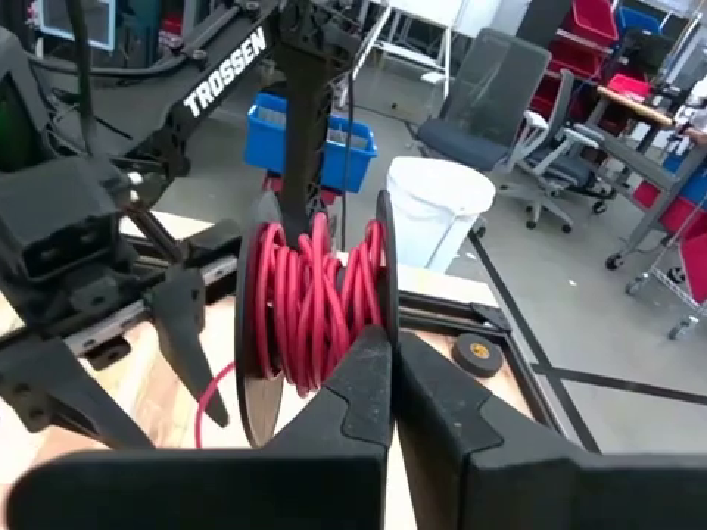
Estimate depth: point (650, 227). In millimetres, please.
3187
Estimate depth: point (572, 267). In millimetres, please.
3159
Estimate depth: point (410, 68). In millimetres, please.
5017
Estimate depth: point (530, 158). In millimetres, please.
3490
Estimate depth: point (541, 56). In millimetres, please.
2750
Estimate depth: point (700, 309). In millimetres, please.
2684
